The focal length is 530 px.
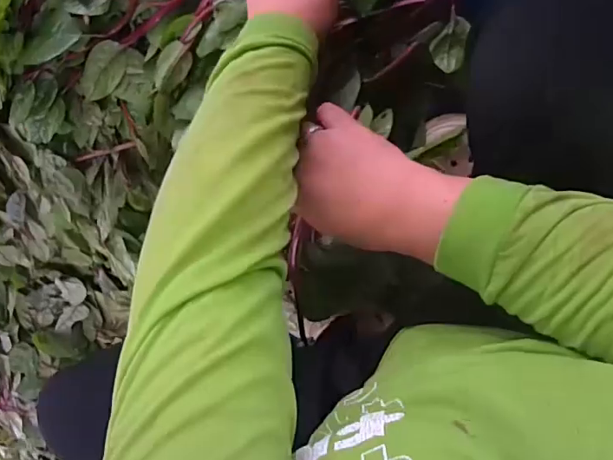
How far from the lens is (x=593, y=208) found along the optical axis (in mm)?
282

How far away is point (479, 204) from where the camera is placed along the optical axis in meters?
0.314

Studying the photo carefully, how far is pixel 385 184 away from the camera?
35.1 centimetres

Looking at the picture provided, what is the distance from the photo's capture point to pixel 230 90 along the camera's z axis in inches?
13.86

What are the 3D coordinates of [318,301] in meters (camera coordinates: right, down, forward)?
(0.012, 0.070, 0.518)

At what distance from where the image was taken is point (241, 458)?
0.227 metres

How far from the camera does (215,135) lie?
33.1cm

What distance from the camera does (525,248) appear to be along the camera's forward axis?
29.2cm

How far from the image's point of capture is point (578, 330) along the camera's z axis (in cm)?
28.2

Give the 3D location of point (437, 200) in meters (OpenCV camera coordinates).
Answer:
(0.083, -0.018, 0.332)

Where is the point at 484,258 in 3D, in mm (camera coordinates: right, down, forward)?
(109, 18, 313)

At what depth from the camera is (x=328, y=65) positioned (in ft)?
1.881
